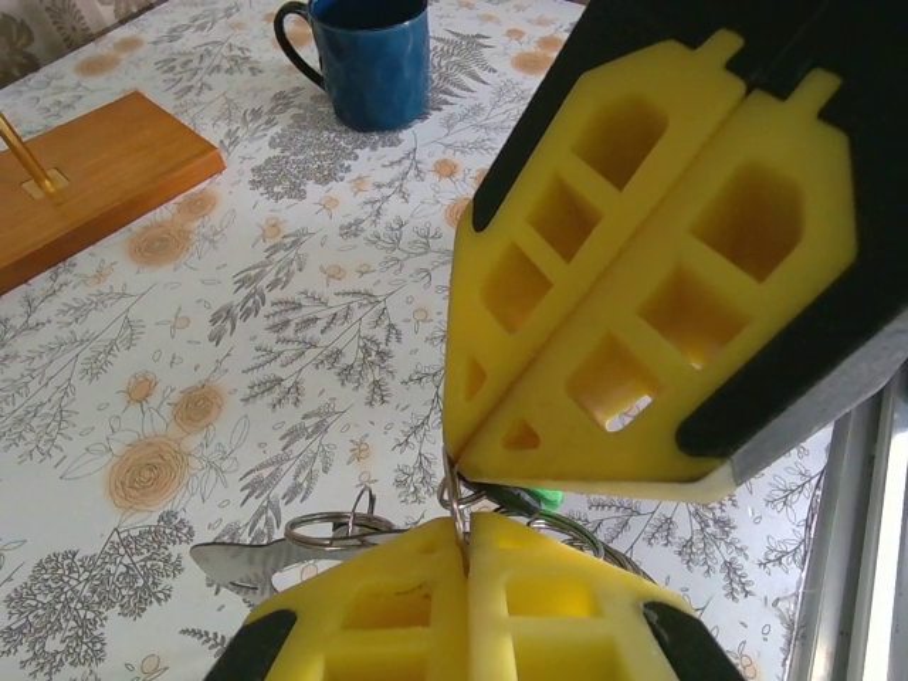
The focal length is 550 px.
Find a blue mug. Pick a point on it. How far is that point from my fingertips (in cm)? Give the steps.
Where the fingertips would meet: at (469, 543), depth ≈ 9.4 cm
Blue mug: at (366, 58), depth ≈ 39.7 cm
Forward = object depth − fingertip depth = 39.7 − 9.4 = 30.3 cm
Right of the fingertips ≈ -6.8 cm
Down from the fingertips ≈ -23.8 cm
Distance = √(forward² + right² + down²) = √(30.3² + (-6.8)² + (-23.8)²) = 39.1 cm
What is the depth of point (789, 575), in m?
0.26
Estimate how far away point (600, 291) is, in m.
0.07
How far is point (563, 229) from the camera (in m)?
0.08
